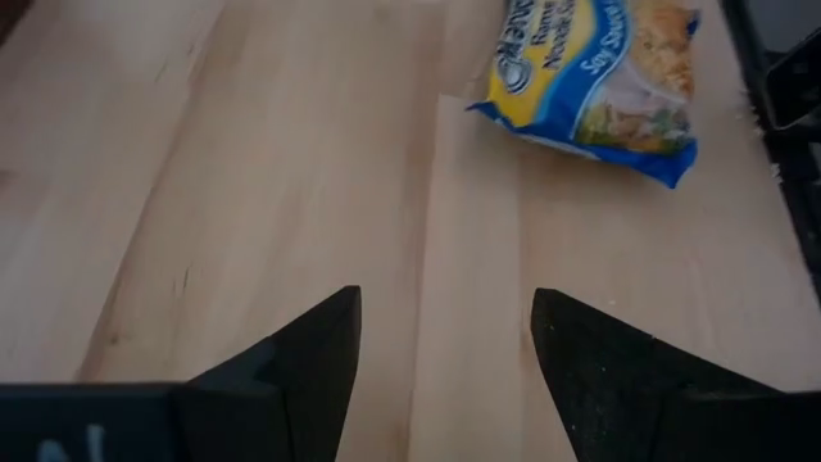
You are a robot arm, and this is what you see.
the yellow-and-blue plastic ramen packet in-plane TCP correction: 0.079m to the right and 0.053m up
